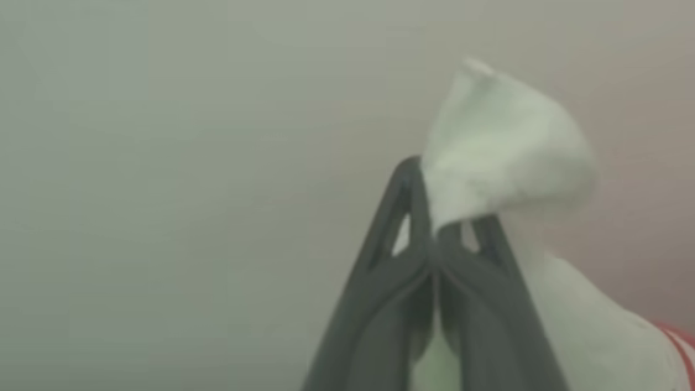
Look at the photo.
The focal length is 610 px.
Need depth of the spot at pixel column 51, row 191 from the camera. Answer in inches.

Estimated at 13.3 in.

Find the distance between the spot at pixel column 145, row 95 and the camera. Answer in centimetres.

30.0 cm from the camera.

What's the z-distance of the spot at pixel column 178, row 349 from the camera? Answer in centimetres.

Depth: 40.3 cm.

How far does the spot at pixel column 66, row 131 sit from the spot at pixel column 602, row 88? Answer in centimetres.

About 26.1 cm apart.

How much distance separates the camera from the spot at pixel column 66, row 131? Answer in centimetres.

The depth is 31.5 cm.

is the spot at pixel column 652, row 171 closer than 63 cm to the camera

Yes

